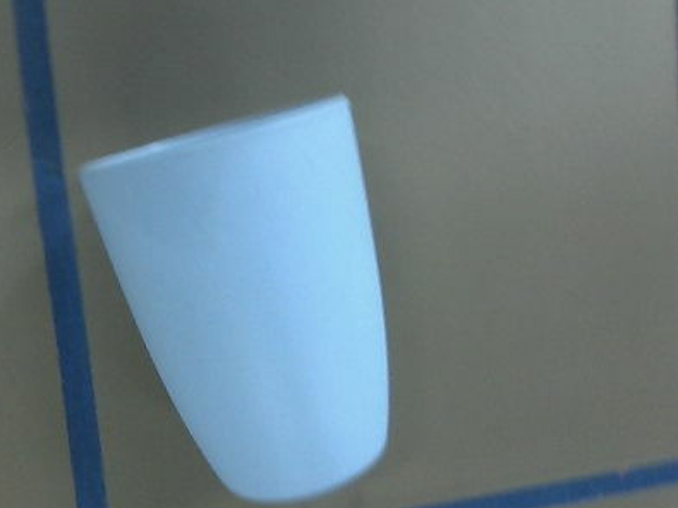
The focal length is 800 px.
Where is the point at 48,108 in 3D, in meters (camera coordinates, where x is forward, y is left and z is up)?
(0.248, 0.092, 0.046)

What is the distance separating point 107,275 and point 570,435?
0.602 feet

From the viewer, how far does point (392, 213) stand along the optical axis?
0.936 feet

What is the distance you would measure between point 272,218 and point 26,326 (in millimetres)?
104

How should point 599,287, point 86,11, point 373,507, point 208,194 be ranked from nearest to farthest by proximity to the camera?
point 208,194
point 86,11
point 373,507
point 599,287

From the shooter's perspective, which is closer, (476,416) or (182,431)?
(182,431)

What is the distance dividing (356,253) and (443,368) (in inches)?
3.74

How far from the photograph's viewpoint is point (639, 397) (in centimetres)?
31.9

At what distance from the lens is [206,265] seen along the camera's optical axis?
0.199 metres

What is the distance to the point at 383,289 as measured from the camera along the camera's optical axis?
286 millimetres

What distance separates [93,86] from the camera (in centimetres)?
25.2

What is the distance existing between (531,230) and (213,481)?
0.480 ft

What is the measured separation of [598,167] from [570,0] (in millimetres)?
62

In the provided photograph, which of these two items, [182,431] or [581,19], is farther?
[581,19]

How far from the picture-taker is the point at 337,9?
276 millimetres

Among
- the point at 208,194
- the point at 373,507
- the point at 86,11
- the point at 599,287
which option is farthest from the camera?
the point at 599,287

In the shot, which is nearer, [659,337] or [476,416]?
[476,416]

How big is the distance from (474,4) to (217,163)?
143 mm

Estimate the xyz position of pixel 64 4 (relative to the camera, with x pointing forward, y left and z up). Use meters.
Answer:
(0.248, 0.087, 0.079)

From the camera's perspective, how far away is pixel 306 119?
0.657ft

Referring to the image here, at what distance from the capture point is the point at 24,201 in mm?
247

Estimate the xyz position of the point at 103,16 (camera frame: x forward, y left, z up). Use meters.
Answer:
(0.252, 0.075, 0.076)

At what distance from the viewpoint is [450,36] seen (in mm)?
289
